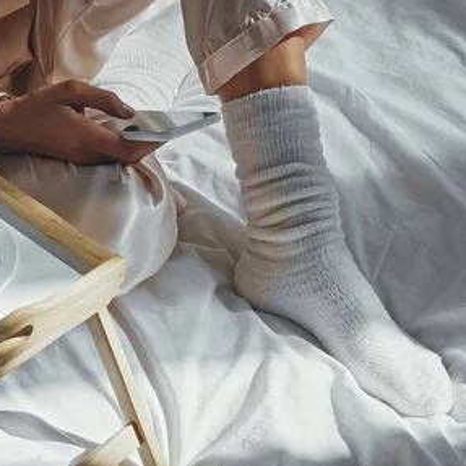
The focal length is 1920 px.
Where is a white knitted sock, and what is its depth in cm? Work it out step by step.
Location: (317, 252)
Edges: (236, 99), (408, 414)
Apparent size = √((408 − 236)² + (414 − 99)²) = 359 px
Physical size ≈ 36.4 cm
Distance from the camera = focal length × physical size / apparent size = 1920 × 36.4 / 359 = 194.7 cm
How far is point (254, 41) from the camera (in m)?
1.917
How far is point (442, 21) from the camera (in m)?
2.364
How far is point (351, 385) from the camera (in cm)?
194.1
